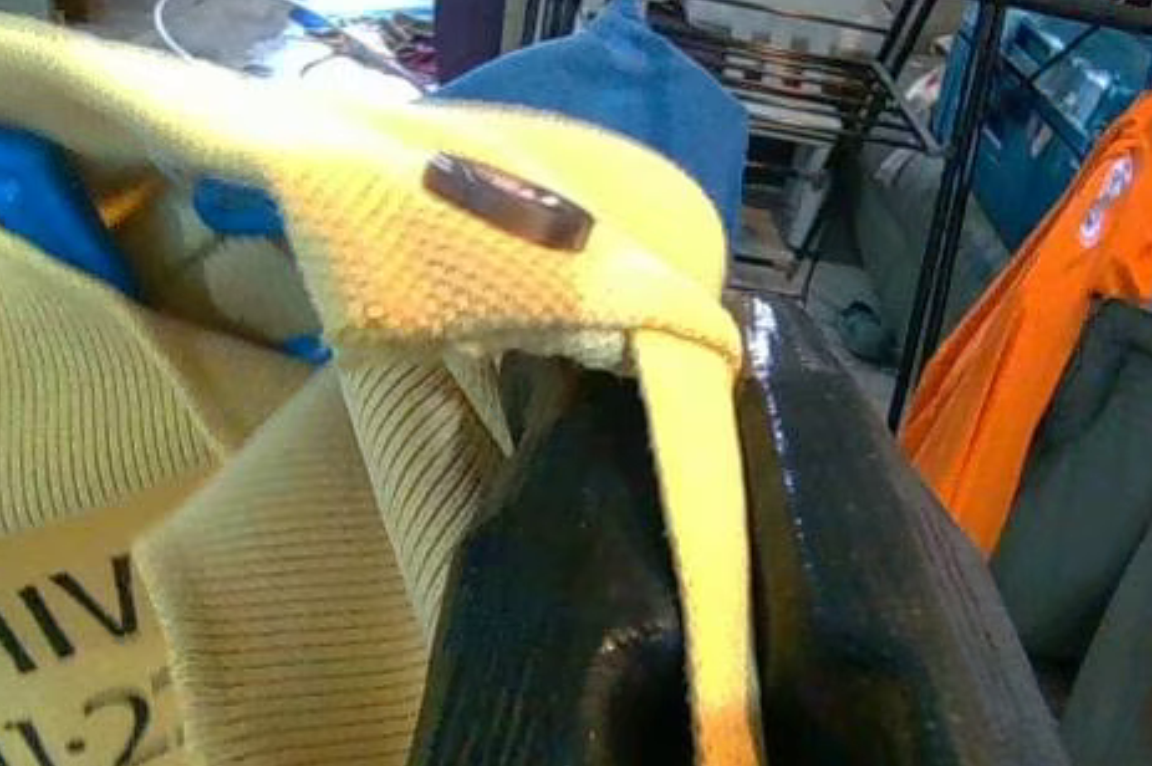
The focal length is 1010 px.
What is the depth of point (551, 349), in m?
0.07
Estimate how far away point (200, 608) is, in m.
0.09
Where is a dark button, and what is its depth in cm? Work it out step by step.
Position in the image: (506, 202)
Endpoints: (427, 168), (589, 237)
Apparent size = √((589 − 427)² + (237 − 168)²) = 176 px
Real size ≈ 1.1 cm
Distance = focal length × real size / apparent size = 1010 × 1.1 / 176 = 6.3 cm
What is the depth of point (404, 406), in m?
0.08
